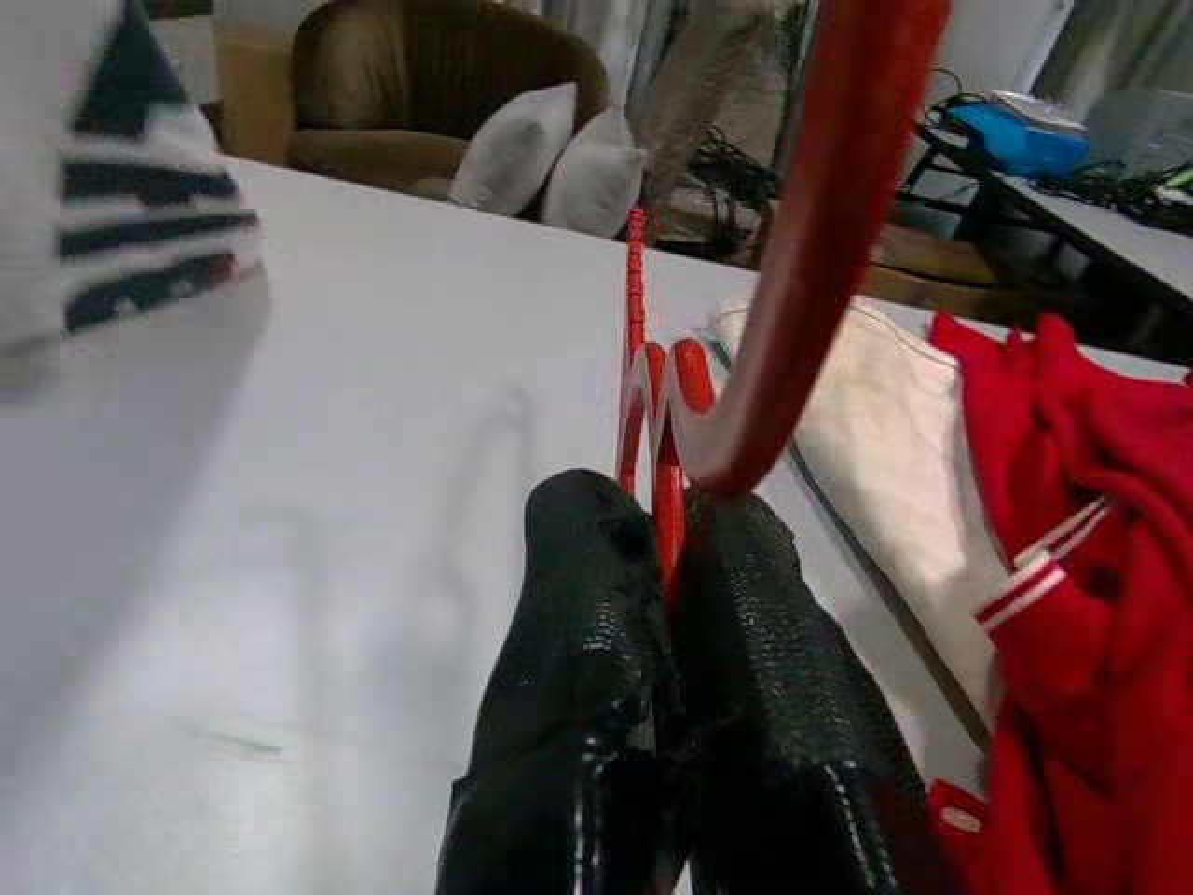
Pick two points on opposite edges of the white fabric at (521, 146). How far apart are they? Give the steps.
Physical span ≈ 12.3 cm
Edges: (483, 127), (555, 163)
Span in pixels = √((555 − 483)² + (163 − 127)²) = 80 px
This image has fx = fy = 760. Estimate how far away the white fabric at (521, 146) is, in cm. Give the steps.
Depth = focal length × physical span / span in pixels = 760 × 12.3 / 80 = 116.8 cm
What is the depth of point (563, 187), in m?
1.200
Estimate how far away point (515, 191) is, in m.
1.193
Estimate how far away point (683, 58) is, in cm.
125.2
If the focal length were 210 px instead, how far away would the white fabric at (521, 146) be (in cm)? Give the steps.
Depth = focal length × physical span / span in pixels = 210 × 12.3 / 80 = 32.3 cm
